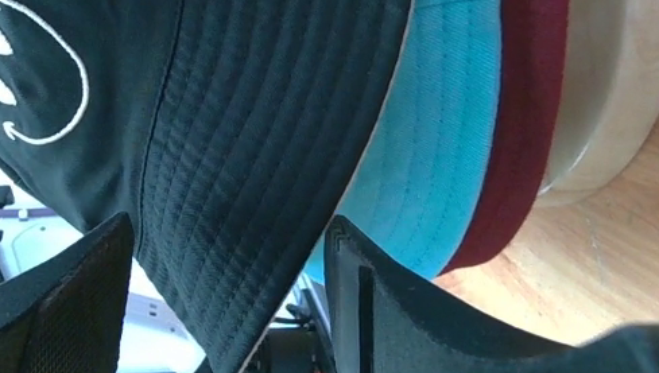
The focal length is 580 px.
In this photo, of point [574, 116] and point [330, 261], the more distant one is point [574, 116].
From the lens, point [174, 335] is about 23.6in away.
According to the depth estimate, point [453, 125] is 5.8in from the camera.
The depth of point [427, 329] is 3.1in.
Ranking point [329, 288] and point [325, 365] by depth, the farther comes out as point [325, 365].
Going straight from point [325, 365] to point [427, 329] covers 23.6in.
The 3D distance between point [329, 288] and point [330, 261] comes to 0.3in.
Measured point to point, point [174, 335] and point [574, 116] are 19.3in apart.
